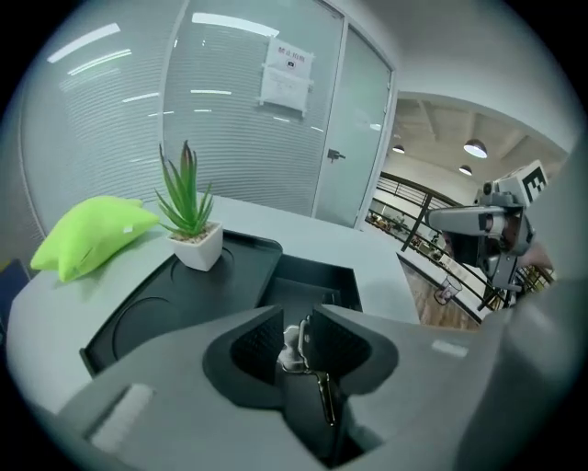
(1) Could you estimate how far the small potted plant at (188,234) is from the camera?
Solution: I'd estimate 12.6 cm.
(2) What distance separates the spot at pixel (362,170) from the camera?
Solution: It's 139.9 cm away.
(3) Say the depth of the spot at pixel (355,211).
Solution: Close to 174.3 cm.
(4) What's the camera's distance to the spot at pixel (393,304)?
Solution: Approximately 20.8 cm.
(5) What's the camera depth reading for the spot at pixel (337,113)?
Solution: The camera is 86.0 cm from the spot at pixel (337,113).
